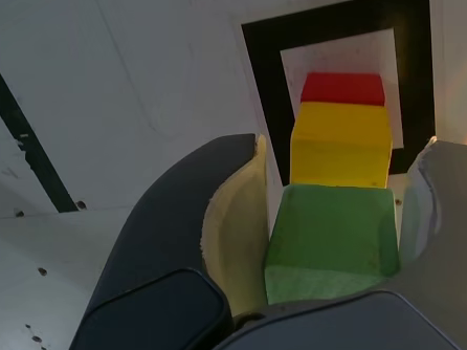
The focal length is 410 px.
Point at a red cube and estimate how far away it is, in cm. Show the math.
Pixel: (342, 87)
Opposite edges: (304, 87), (384, 89)
Size in the image = √((384 − 304)² + (89 − 87)²) = 80 px
Real size ≈ 4.1 cm
Depth = focal length × real size ÷ size in the image = 410 × 4.1 ÷ 80 = 21.0 cm
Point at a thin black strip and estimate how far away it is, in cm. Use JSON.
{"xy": [7, 114], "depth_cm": 28.9}
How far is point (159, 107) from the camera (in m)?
0.263
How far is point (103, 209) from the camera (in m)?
0.320
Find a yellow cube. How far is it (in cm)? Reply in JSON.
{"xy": [341, 146], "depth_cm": 17.2}
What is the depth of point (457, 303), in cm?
6.2
